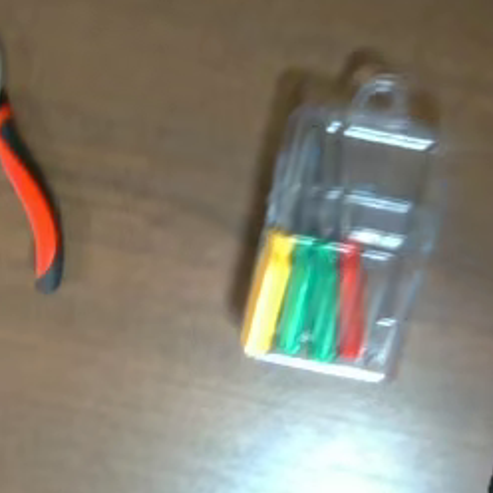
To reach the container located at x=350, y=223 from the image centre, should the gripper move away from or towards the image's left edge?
away from
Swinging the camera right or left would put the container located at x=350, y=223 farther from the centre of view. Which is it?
left
